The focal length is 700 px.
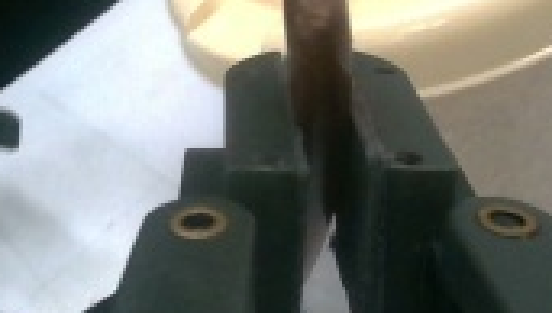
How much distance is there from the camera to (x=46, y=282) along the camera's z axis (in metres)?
0.412

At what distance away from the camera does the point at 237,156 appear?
3.20 inches

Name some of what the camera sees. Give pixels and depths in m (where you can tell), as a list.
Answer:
- tub (534, 85): 0.218 m
- spoon handle (314, 14)

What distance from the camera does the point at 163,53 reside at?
54.7cm

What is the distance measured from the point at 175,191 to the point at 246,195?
1.157ft

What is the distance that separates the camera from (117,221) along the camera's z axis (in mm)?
427

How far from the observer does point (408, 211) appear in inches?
3.11

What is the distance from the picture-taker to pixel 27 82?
0.592m

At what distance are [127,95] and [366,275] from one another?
1.505 ft

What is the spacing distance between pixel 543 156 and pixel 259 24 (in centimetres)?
10.4

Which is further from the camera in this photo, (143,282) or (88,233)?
(88,233)

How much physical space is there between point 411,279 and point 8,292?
0.383 metres

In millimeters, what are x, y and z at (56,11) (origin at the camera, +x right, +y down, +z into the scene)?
(-398, -263, 1231)

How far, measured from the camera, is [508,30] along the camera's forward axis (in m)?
0.195

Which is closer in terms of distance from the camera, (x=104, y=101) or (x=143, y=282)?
(x=143, y=282)

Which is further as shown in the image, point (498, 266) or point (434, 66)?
point (434, 66)

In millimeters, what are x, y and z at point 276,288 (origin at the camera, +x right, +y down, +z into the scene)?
(0, 15, 82)

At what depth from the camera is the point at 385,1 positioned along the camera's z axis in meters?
0.204
